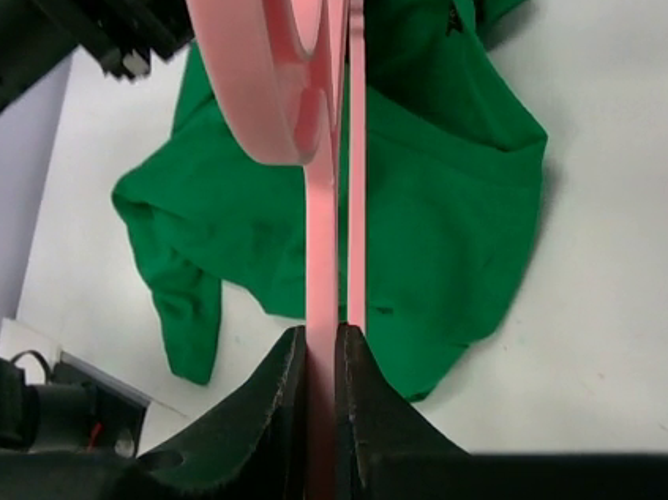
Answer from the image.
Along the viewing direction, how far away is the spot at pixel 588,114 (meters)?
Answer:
approx. 0.324 metres
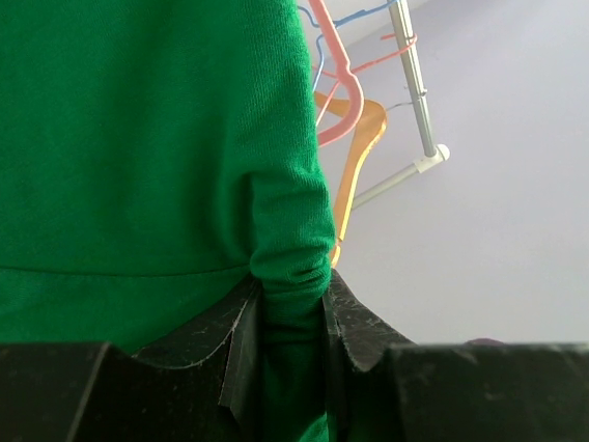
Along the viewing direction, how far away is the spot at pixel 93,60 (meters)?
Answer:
approx. 0.119 metres
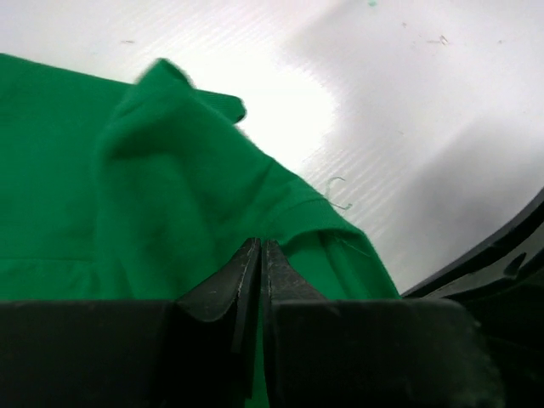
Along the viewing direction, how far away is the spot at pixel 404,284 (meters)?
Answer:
approx. 0.169 metres
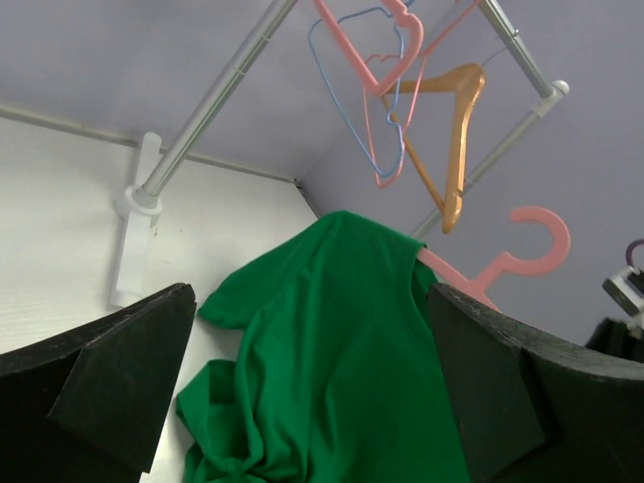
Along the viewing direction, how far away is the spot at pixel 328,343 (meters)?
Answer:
approx. 0.466 metres
